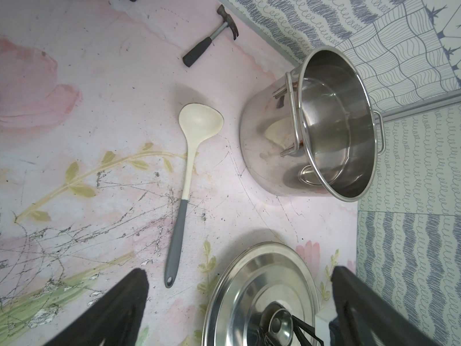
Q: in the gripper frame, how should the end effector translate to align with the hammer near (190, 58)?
It needs 3.6 in to the left and 3.8 in up.
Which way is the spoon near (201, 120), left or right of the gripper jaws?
Left, I think.
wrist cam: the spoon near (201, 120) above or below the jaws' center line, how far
0.1 in up.
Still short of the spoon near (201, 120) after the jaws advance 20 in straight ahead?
no
